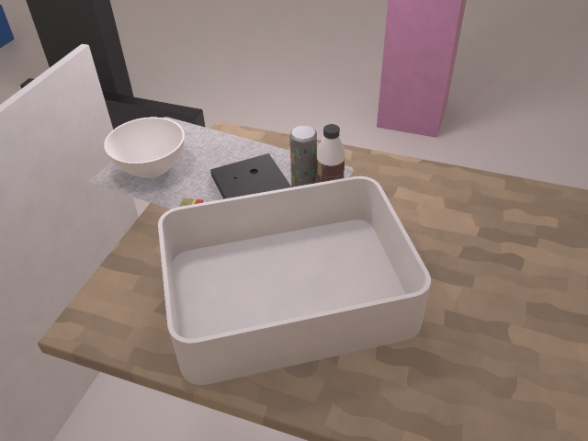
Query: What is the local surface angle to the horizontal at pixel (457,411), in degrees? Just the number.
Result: 0
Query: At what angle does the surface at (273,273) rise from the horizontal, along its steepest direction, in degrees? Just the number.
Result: 0
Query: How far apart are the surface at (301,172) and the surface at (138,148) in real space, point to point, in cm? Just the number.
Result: 39.1
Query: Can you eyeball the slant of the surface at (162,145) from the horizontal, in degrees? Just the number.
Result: 50
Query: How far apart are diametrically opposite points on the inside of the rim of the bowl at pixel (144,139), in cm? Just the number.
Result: 15.9
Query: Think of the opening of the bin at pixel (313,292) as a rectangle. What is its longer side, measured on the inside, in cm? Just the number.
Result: 38.0
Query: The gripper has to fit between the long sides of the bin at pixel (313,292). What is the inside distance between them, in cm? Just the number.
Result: 27.4
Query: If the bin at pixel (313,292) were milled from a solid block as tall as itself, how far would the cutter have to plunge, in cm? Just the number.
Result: 10.2
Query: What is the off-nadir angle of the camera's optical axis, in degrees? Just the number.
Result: 47
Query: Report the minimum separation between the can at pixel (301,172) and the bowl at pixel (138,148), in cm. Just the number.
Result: 23.2
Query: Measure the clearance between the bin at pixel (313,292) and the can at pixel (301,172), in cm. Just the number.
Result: 9.9
